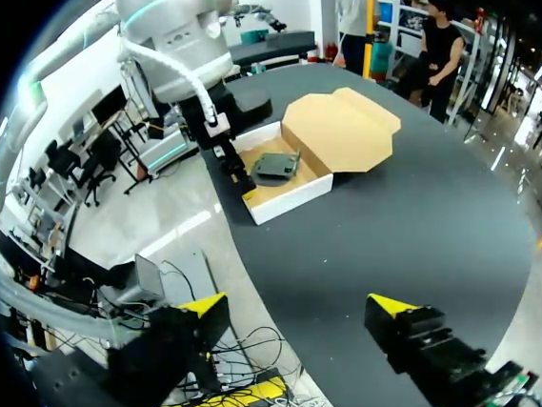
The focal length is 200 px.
Q1. How far does the camera sit from the surface at (331, 198)?
A1. ~33.1 centimeters.

Q2. What is the Euclidean distance between the box at (287, 200) and the stand at (276, 166)?
A2. ~8.5 centimeters.

Q3. What distance separates the stand at (276, 166) from the camera?
A3. ~36.5 centimeters.

Q4. From the camera, how far is the box at (287, 200)?
A4. ~31.1 centimeters.

Q5. Let me know how far beyond the surface at (352, 357) the surface at (181, 218) sits along the viewing direction.
A5. ~117.5 centimeters.

Q6. distance camera the surface at (313, 170)
A6. ~36.7 centimeters.

